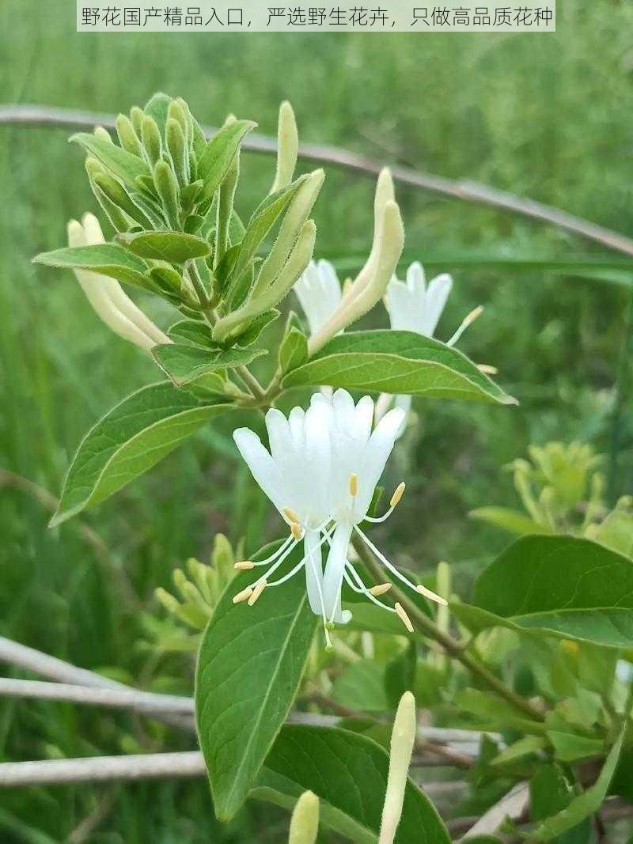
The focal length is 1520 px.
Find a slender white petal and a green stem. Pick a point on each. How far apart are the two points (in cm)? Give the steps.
Slender white petal: pixel (336, 570), depth ~ 29.7 cm
Green stem: pixel (448, 640), depth ~ 32.9 cm
Offset across the image ~ 3.1 cm
Depth offset = 32.9 - 29.7 = 3.2 cm
Total distance = sqrt(offset across the image**2 + depth offset**2) = sqrt(3.1**2 + 3.2**2) = 4.5 cm
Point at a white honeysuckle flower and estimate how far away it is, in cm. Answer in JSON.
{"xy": [324, 495], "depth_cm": 29.8}
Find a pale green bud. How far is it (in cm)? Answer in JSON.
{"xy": [289, 230], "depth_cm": 29.2}
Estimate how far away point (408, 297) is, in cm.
35.6
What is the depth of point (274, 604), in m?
0.309
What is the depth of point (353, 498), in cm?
30.0
